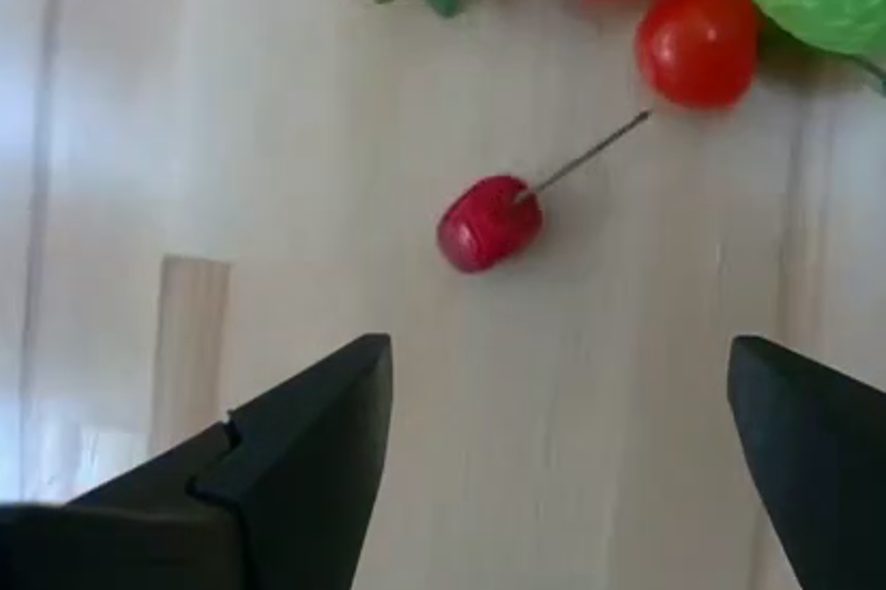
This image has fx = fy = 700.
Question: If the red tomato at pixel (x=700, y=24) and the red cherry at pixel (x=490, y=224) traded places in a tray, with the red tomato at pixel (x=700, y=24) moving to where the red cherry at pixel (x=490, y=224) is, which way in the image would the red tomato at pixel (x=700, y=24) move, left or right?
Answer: left

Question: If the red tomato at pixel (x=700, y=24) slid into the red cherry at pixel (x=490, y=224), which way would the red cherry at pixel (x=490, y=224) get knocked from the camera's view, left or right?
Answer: left

